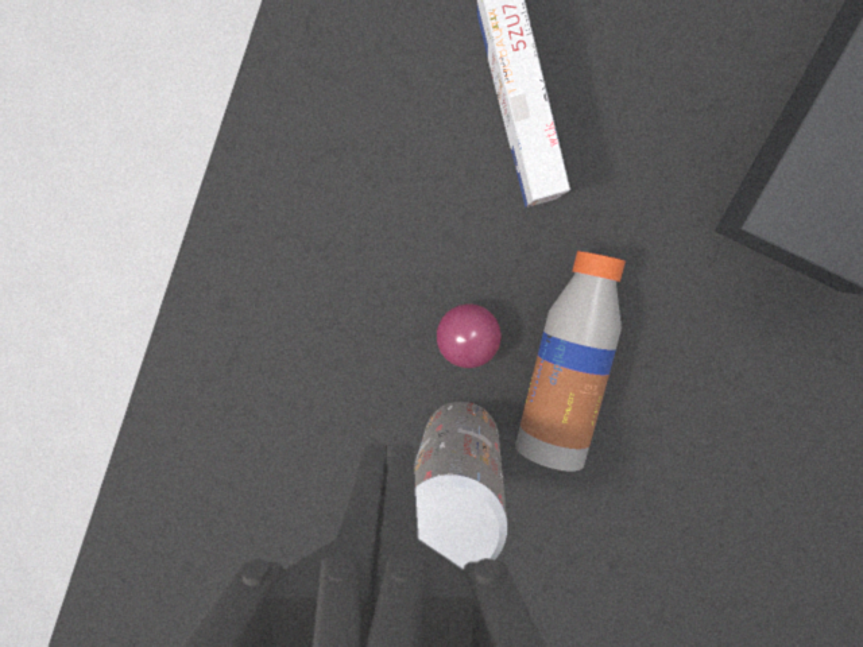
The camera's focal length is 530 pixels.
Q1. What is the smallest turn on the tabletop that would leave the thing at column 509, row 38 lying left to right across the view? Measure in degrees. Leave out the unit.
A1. 75

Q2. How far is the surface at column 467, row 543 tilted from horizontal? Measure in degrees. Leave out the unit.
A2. 0

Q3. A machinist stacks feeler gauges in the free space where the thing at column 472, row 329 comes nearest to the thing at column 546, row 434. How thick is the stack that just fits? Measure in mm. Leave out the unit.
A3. 26

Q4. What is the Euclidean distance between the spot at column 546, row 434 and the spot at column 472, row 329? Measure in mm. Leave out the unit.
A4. 82

